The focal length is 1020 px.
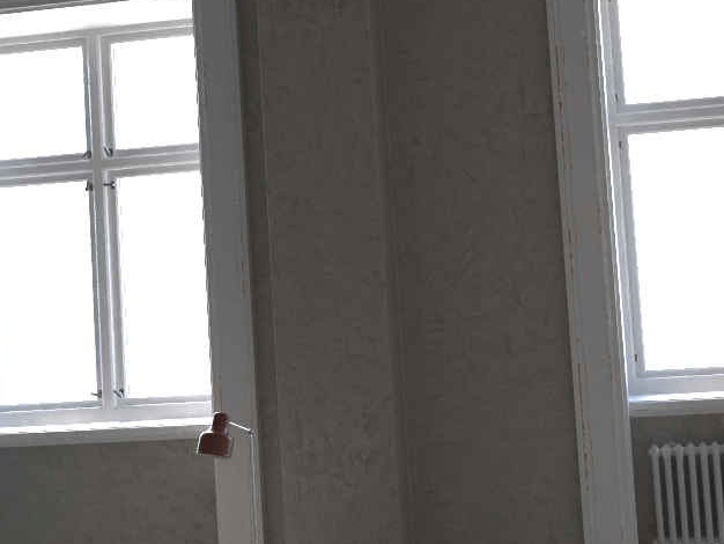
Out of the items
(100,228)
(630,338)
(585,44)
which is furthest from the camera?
(100,228)

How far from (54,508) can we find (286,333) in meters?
1.53

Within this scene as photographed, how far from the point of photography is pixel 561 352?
13.4 feet

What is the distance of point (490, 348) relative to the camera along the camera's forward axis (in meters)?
4.17

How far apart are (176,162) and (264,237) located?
77 cm

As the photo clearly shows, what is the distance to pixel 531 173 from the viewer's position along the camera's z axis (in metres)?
4.12

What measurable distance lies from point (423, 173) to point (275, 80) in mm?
706

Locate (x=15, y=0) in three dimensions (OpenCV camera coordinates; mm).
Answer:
(-1515, -1200, 4696)

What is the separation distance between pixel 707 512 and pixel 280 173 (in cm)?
220

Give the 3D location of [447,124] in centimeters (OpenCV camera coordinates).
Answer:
(35, -61, 421)

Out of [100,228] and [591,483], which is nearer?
[591,483]

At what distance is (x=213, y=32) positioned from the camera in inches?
175

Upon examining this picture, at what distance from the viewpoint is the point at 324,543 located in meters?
4.15

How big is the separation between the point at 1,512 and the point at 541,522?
98.4 inches

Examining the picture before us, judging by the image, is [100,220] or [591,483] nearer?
[591,483]

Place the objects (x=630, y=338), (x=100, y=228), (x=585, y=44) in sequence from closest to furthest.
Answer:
(x=585, y=44), (x=630, y=338), (x=100, y=228)

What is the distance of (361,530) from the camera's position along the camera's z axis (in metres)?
4.11

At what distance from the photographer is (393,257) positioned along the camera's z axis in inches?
167

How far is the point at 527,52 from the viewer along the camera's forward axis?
4.12m

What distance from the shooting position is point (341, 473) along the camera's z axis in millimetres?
4127

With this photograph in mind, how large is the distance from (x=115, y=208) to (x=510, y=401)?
214 centimetres

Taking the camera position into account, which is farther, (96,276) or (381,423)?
(96,276)

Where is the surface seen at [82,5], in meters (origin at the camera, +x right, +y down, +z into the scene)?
(-1.22, -1.17, 4.64)
